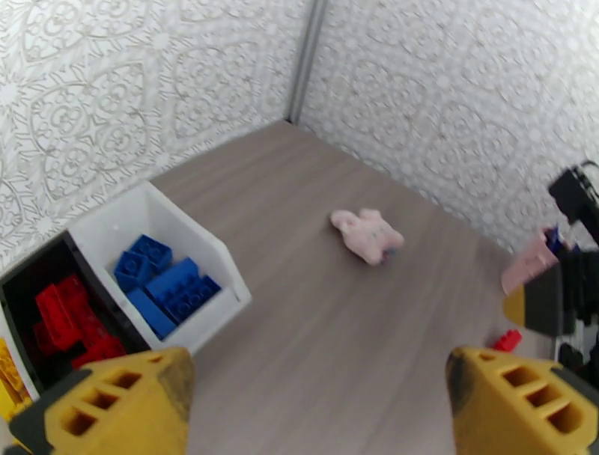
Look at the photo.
- If you rotated the image a full 360 degrees, which side of the small blue brick near [134, 269] would the pinkish toy be on, left or right?
(A) right
(B) left
- A
- From the camera's view, to which side is the pinkish toy displaced from the gripper, right or left?
(A) left
(B) right
- B
- If the gripper pushed the blue lego near [180, 277] sideways away from itself, which way would the blue lego near [180, 277] slide, left or right, from the camera's view?
(A) left
(B) right
- A
- Turn this picture through a full turn: is the blue lego near [180, 277] then on the right or left of it?
(A) right
(B) left
- B
- When laying out callouts, which side of the small blue brick near [134, 269], right or left, is farther from the gripper?
(A) right
(B) left
- B
